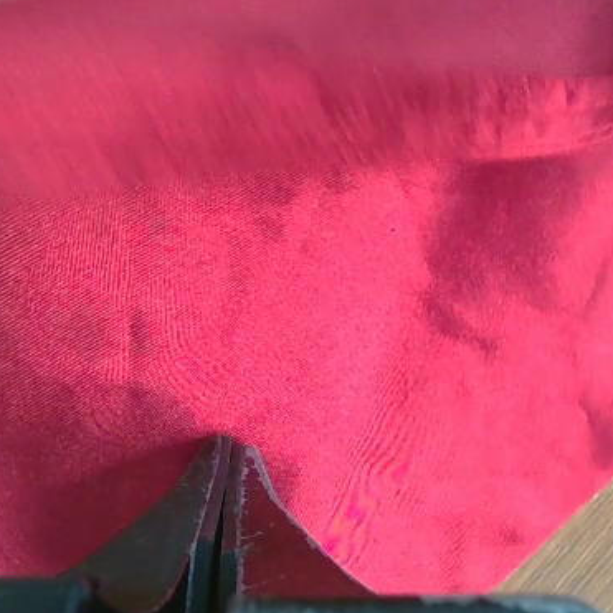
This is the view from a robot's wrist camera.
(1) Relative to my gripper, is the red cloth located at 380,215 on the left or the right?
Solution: Right
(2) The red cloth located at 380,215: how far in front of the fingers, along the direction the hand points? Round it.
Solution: 4cm
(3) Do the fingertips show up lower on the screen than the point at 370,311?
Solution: Yes
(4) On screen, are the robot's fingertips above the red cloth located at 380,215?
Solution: No
